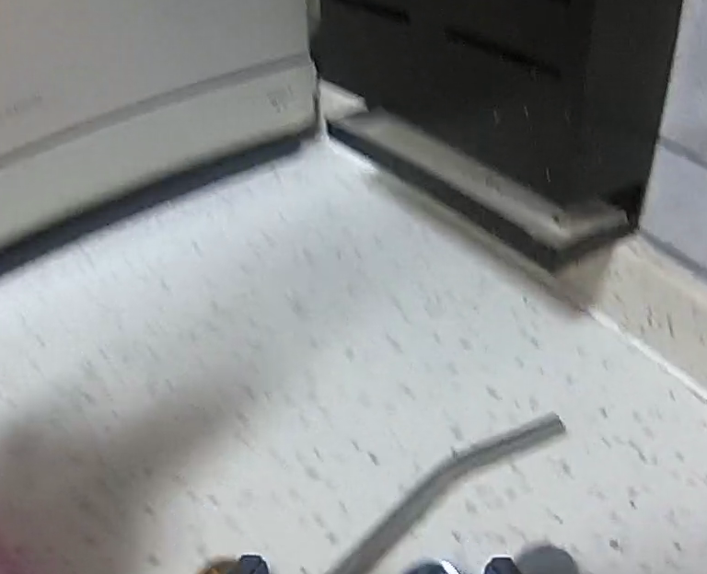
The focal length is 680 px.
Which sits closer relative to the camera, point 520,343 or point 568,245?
point 568,245

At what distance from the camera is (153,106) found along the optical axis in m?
0.37

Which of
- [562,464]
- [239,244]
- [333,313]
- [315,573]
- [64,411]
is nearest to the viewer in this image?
[315,573]

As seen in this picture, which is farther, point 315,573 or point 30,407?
point 30,407

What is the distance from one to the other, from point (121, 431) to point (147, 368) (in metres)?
0.04

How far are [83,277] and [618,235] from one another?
262 millimetres

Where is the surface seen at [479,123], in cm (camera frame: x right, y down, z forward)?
(4.8, -6.5, 26.3)

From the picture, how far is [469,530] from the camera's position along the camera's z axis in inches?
8.57

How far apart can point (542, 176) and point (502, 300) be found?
0.08m

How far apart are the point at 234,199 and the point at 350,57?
120 mm

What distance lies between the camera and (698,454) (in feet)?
0.78

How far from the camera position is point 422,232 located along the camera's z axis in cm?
36.1

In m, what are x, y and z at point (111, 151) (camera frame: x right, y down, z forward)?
(-0.134, -0.079, 0.365)

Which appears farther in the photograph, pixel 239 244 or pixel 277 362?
pixel 239 244

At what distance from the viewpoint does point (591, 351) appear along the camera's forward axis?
28.5 centimetres

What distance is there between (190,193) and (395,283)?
0.15 m

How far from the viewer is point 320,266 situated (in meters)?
0.34

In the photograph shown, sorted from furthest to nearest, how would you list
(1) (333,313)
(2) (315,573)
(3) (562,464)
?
(1) (333,313) → (3) (562,464) → (2) (315,573)

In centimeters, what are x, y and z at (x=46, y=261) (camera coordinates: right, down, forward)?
(-17.2, -1.9, 36.1)

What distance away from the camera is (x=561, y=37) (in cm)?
21.3

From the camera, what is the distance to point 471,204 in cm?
28.6

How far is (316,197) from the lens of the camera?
0.40m

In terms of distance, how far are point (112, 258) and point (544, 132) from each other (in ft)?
0.77
